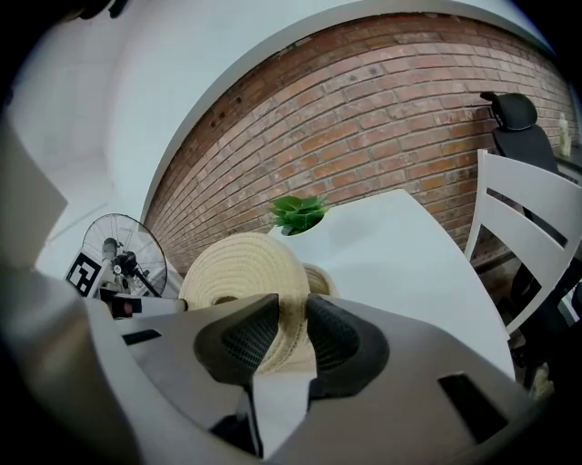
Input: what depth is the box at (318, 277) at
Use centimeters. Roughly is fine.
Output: 18 cm
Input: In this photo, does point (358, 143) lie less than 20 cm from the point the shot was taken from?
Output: no
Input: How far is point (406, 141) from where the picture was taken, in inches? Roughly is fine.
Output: 15 in
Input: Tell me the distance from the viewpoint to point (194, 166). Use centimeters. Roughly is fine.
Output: 74 cm
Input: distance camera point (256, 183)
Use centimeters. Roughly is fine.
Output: 67 cm
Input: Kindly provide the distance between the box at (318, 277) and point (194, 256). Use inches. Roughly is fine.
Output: 66 in
